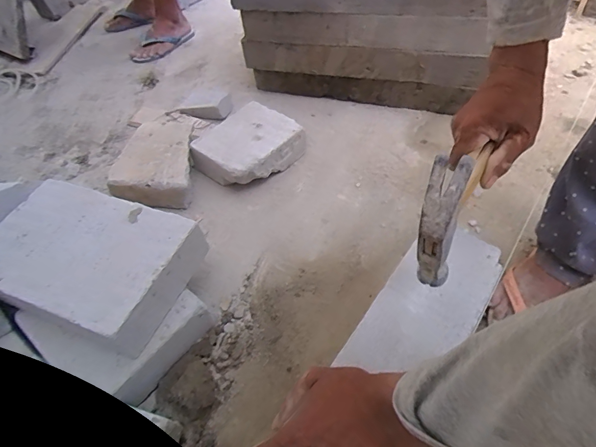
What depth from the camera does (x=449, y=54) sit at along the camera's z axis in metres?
0.817

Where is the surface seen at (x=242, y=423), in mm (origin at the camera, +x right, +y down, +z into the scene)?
(-78, 282, 536)

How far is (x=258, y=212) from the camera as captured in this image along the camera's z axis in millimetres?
790

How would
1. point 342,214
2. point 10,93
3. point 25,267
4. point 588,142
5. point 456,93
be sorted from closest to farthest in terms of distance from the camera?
point 588,142, point 25,267, point 342,214, point 456,93, point 10,93

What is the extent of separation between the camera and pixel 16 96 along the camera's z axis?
1184mm

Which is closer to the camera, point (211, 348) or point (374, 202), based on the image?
point (211, 348)

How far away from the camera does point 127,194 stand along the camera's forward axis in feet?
2.542

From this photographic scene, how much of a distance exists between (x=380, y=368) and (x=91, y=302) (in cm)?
37.4

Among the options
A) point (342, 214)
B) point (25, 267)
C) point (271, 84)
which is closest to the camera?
point (25, 267)

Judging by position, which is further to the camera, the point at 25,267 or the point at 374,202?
the point at 374,202

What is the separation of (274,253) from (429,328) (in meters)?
0.381

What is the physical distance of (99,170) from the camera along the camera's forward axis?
93.5 cm

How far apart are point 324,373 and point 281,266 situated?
36.8cm

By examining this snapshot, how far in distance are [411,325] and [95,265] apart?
433 millimetres

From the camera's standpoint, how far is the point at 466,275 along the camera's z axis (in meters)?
0.420

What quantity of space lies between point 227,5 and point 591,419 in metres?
1.651

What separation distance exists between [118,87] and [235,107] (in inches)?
18.07

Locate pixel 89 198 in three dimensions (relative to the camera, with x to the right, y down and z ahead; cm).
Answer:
(-34.5, -4.1, 63.8)

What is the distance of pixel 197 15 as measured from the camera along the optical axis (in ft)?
4.799

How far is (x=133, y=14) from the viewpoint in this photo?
1415 millimetres

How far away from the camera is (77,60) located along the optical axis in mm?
1327

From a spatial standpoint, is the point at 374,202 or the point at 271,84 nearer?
the point at 374,202

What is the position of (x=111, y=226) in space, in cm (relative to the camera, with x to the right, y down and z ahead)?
(-28.7, 0.4, 59.5)
